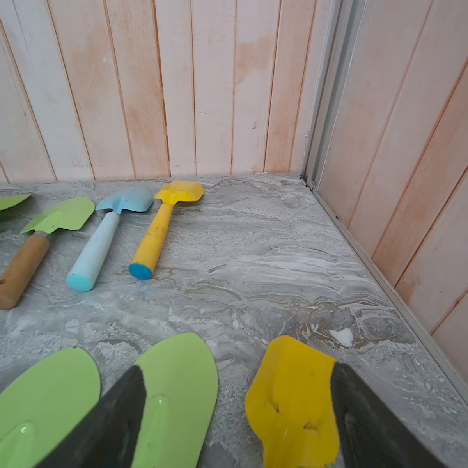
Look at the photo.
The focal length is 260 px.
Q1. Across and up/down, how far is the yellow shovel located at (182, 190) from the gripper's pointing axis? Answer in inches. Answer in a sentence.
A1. The alignment correction needed for the yellow shovel located at (182, 190) in the tool frame is 3.4 inches to the left and 1.2 inches down.

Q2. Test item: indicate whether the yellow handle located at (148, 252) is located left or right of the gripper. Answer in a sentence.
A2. With the gripper as reference, the yellow handle located at (148, 252) sits to the left.

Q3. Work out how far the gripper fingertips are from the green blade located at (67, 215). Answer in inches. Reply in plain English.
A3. Straight-line range from the fingertips to the green blade located at (67, 215): 13.6 inches.

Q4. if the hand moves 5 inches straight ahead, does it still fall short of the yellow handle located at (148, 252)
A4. Yes.

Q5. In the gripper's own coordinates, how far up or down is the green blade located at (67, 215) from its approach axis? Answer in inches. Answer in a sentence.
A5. The up/down offset of the green blade located at (67, 215) from the tool axis, in the tool frame, is 1.9 inches down.

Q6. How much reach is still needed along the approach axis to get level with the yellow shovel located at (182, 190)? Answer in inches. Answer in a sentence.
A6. The axial distance from the jaws to the yellow shovel located at (182, 190) is 11.7 inches.

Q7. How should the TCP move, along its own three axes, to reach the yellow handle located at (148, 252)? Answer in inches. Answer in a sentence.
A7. The hand-frame displacement from the fingertips to the yellow handle located at (148, 252) is 4.1 inches to the left, 2.3 inches down and 7.1 inches forward.

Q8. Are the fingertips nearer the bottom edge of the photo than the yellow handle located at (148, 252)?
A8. Yes.

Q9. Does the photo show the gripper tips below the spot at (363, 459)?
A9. No.

